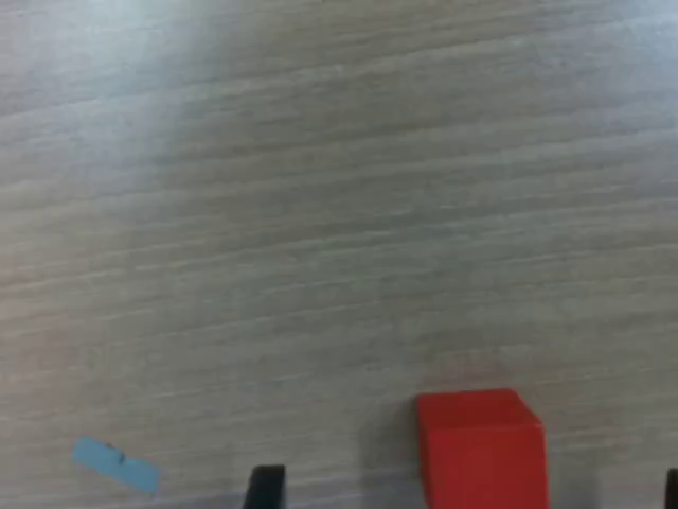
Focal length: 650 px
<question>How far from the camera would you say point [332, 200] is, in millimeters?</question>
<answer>About 163mm</answer>
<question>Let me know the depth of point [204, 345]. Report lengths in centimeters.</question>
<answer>About 16.8cm</answer>
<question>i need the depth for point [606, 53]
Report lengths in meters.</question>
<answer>About 0.158m</answer>
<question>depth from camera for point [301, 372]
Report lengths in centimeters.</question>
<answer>About 16.8cm</answer>
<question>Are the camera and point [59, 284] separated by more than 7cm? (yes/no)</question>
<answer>Yes</answer>
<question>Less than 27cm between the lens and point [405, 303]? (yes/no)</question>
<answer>Yes</answer>
